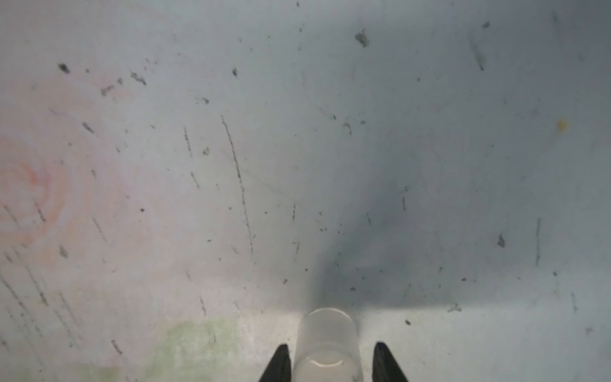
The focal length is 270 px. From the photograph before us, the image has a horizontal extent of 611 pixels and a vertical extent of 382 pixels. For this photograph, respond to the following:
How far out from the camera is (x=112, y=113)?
108 millimetres

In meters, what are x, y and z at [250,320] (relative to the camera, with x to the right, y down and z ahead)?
(-0.023, 0.052, 0.113)

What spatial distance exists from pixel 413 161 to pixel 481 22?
0.05 m

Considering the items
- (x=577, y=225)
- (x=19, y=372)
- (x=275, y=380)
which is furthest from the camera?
(x=19, y=372)

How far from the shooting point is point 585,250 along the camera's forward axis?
0.10 metres

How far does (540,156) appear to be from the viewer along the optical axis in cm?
9.6

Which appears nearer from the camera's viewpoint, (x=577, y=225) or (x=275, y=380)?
(x=275, y=380)

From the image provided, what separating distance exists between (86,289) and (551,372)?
203 millimetres

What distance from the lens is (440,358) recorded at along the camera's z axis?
10.9 centimetres

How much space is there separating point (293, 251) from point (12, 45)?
121mm

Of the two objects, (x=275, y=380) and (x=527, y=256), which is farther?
(x=527, y=256)

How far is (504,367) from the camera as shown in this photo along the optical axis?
10.7cm

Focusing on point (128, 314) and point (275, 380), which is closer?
point (275, 380)

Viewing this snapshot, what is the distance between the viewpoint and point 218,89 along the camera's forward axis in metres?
0.10

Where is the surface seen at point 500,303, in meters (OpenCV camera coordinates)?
(0.082, 0.045, 0.104)

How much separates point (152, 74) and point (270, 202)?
6.0 centimetres

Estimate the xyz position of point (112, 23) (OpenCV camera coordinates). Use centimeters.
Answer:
(-6.7, -5.5, 10.4)

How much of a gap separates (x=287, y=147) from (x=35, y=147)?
0.10 m

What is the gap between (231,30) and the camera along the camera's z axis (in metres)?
0.10

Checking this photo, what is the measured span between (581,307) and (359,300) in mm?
95

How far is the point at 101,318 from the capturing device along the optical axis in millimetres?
119

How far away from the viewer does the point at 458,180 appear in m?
0.10

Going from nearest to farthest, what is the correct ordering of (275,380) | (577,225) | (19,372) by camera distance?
(275,380), (577,225), (19,372)
